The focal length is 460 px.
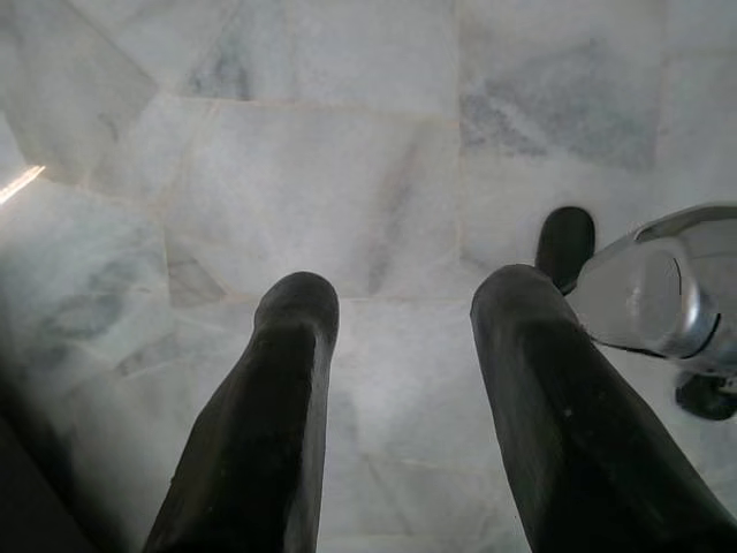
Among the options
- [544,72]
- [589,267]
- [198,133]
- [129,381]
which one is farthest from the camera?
[129,381]

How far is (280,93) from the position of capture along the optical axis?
2.046 ft

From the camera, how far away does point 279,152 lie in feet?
2.09

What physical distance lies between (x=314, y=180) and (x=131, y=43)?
32.9 centimetres

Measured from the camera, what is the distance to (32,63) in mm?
678

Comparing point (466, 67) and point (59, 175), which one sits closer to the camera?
point (466, 67)

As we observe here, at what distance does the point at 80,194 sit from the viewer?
0.70m

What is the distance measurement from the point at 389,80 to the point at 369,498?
0.60 meters

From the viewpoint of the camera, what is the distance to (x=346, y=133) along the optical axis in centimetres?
61.8

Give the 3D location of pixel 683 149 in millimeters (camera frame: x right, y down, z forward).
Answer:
(377, -159, 557)

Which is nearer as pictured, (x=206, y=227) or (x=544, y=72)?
(x=544, y=72)

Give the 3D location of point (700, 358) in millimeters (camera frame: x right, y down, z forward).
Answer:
(198, 47, 278)

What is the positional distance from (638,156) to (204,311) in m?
0.63

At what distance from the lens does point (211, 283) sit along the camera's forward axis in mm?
689

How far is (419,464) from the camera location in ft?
2.23

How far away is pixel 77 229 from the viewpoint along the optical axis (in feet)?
2.35

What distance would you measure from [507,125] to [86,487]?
3.118 ft

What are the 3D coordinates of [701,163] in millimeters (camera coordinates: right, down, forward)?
(398, -142, 556)

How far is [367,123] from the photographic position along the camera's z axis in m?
0.61

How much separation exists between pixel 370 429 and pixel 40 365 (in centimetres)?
59.6

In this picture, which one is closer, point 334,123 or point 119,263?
point 334,123

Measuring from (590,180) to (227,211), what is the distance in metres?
0.49

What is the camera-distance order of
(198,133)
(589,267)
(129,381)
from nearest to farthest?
(589,267), (198,133), (129,381)
